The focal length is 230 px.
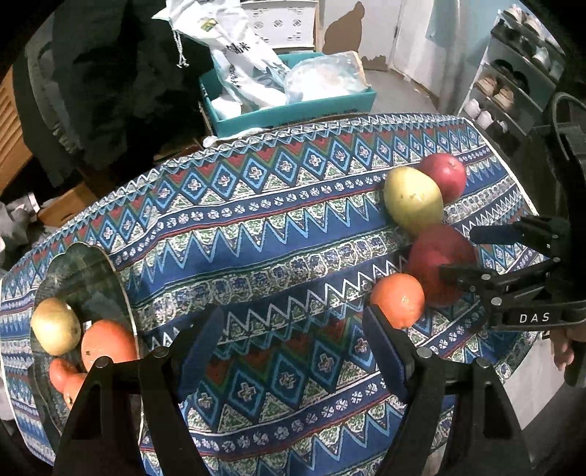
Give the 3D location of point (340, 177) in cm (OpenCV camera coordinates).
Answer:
(5.8, -8.4, 25.6)

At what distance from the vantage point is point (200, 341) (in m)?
0.082

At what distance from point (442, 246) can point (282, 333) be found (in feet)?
0.490

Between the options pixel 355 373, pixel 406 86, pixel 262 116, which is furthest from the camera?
pixel 406 86

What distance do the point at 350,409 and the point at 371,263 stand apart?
14.0cm

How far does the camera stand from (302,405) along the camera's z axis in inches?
5.59

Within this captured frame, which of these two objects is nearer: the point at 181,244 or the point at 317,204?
the point at 181,244

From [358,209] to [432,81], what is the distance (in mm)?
1647

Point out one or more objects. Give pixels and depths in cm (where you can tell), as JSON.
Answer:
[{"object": "orange", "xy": [397, 300], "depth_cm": 15.8}, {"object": "table", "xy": [256, 234], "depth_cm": 21.4}, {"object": "plate", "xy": [92, 271]}]

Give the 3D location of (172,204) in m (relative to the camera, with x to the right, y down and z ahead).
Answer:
(-0.124, -0.044, 0.208)

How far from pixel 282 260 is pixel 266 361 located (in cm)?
9.1

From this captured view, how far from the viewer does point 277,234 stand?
0.718ft

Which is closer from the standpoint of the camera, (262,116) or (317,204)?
(317,204)

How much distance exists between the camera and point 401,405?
144mm

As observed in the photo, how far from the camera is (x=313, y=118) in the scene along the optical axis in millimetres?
389

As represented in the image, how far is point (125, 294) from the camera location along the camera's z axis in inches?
5.32

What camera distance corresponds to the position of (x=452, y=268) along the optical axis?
0.437 ft

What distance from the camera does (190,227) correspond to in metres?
0.200
